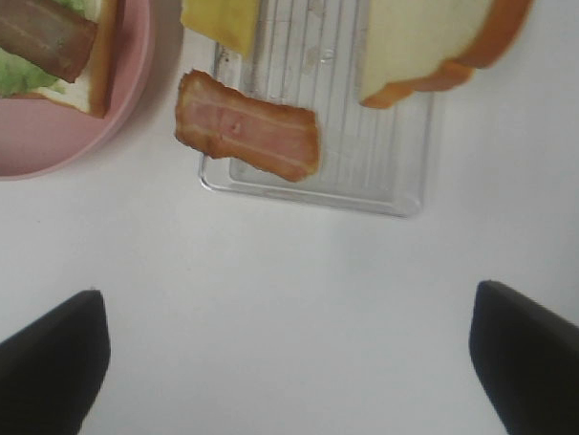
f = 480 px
Operator: depth check: the bread slice at [428, 32] beyond the bacon strip at [247, 127]?
Robot: No.
Operator: Does the gap between the lens and pixel [568, 2] exceed 20 centimeters?
Robot: Yes.
Operator: What's the camera depth reading for pixel [146, 370]? Answer in a sentence.
Robot: Pixel [146, 370] is at a depth of 34.4 centimeters.
